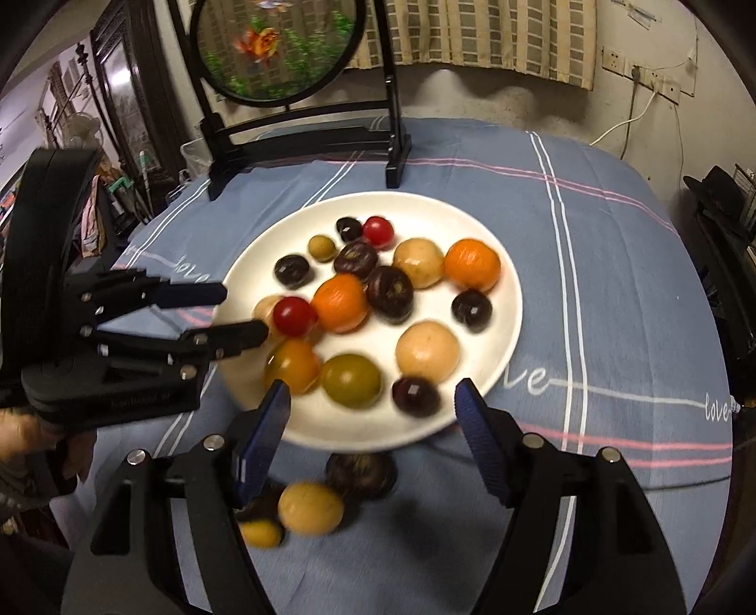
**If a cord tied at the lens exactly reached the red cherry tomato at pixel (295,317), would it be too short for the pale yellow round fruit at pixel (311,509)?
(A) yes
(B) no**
B

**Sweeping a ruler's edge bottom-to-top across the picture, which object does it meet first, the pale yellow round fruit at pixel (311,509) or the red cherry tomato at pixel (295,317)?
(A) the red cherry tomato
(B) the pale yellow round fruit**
B

